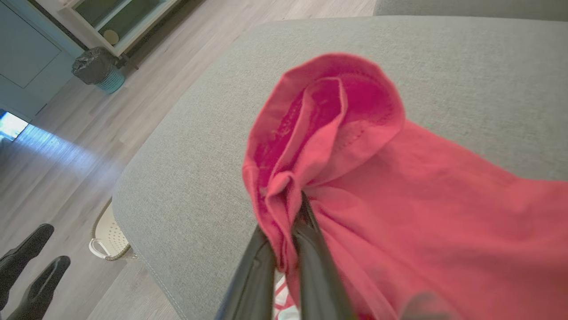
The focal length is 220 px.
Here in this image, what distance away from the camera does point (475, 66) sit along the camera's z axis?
0.765 ft

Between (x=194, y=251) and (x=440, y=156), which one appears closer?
(x=440, y=156)

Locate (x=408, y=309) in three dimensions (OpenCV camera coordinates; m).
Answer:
(0.067, 0.081, 0.116)

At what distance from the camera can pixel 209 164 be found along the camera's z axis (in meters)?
0.304

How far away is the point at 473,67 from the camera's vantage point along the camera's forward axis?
0.765 ft

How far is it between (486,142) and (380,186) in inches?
4.62

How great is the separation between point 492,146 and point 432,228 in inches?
4.36

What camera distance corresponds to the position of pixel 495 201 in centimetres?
13.2

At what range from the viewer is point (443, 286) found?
0.123 meters

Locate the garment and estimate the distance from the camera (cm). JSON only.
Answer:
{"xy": [421, 200], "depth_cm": 14.4}

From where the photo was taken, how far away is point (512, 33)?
24.4 centimetres

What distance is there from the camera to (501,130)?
18.5 cm

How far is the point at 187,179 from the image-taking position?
308 mm

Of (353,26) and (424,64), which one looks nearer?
(424,64)

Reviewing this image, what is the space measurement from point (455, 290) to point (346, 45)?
32.8cm

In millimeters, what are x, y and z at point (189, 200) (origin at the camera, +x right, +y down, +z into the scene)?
(-124, 55, 288)

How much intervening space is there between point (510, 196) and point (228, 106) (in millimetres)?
341

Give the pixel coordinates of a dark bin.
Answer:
[95, 68]

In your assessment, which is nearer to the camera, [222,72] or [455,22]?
[455,22]
